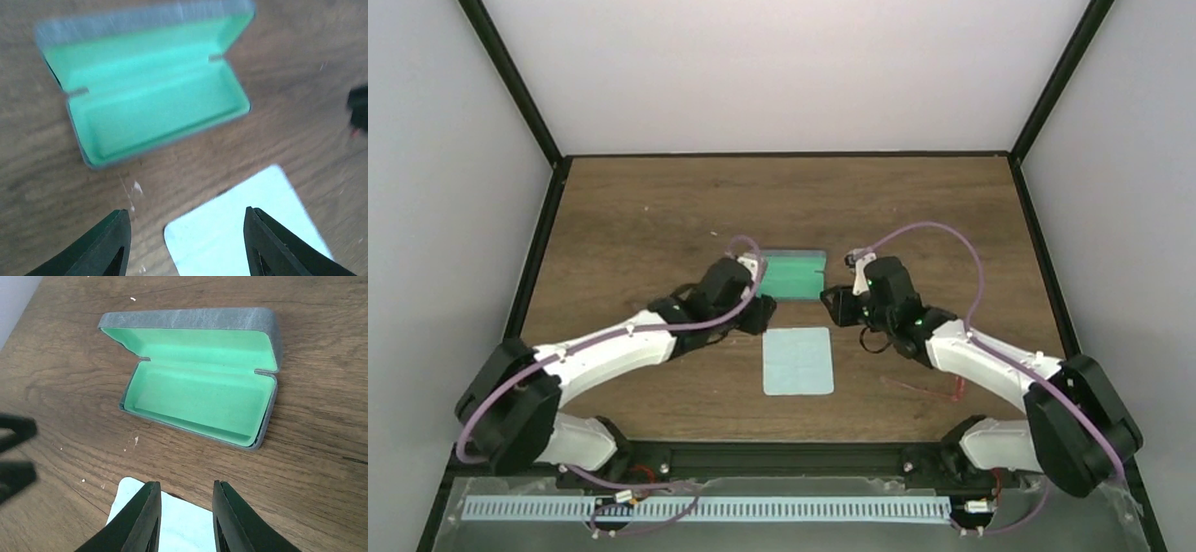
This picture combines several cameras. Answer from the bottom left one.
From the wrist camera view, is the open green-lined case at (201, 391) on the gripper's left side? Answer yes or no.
No.
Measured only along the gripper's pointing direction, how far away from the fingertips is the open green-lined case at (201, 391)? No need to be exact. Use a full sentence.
Counting only the direction the gripper points, the open green-lined case at (201, 391) is ahead of the jaw tips by 15 centimeters.
